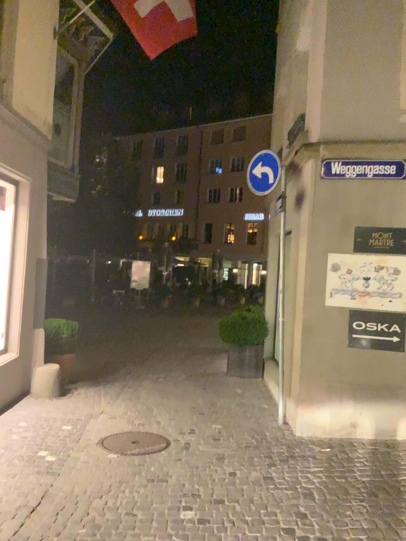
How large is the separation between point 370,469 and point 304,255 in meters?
2.15

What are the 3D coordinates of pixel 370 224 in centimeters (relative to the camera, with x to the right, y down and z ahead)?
(176, -42, 476)

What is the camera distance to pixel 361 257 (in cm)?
478

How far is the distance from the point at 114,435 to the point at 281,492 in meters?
1.89

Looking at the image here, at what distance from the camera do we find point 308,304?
492 cm

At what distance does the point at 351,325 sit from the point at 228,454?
185cm

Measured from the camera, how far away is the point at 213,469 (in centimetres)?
387

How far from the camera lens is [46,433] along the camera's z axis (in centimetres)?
463

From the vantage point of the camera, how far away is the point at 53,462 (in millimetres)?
3906

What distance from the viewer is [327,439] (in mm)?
4645

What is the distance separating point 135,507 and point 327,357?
102 inches

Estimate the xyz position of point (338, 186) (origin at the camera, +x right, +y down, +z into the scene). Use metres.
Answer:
(1.47, -0.85, 4.91)

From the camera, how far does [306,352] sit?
4.93 metres

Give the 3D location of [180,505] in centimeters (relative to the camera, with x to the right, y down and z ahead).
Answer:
(-16, 172, 325)

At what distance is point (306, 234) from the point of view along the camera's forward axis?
496 centimetres

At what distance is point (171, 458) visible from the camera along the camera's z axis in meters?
4.07
